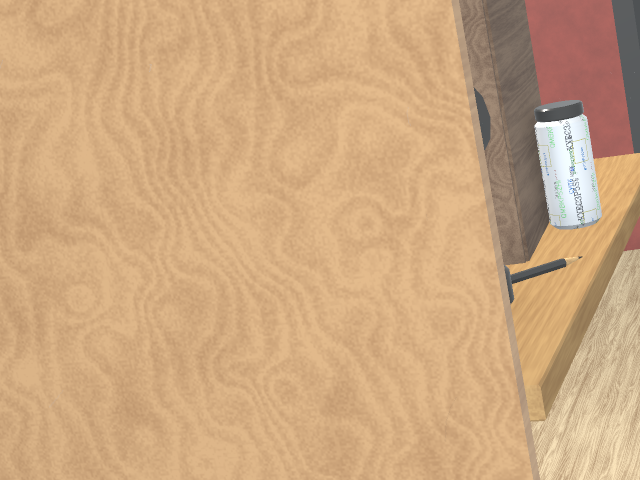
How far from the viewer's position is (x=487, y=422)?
927 millimetres

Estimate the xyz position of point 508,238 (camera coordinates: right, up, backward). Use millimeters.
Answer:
(201, 2, -1418)

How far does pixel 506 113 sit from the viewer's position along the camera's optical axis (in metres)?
1.401

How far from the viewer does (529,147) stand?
1.520 m

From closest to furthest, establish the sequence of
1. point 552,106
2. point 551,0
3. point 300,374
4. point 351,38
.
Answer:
1. point 351,38
2. point 300,374
3. point 552,106
4. point 551,0

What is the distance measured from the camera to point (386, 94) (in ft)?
2.928

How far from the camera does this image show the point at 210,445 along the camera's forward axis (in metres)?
1.006

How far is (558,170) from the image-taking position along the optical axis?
4.971ft

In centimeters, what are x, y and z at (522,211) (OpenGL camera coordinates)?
(21.6, 3.0, -142.0)

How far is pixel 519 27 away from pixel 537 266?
344 millimetres

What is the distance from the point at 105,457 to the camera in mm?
1040

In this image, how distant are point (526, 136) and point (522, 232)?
144mm

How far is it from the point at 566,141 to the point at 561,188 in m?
0.055

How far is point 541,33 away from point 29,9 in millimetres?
3498

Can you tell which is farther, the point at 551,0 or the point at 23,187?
the point at 551,0

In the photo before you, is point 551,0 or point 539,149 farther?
point 551,0

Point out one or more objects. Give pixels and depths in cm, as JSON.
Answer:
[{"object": "jar", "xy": [567, 165], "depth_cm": 151.1}]

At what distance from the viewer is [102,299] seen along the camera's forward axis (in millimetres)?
1005
